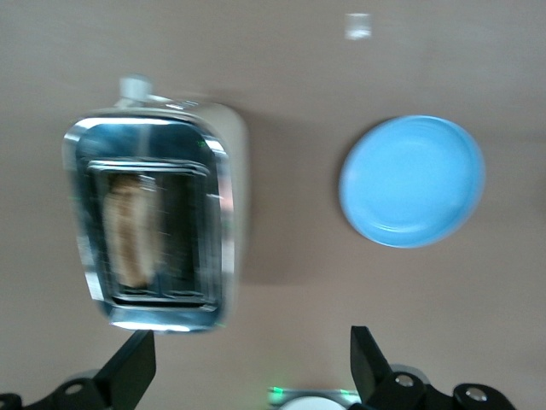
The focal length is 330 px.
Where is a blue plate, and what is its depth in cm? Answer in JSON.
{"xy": [412, 181], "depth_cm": 49.0}
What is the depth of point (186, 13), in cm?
42.1
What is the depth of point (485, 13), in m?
0.42
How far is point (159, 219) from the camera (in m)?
0.33
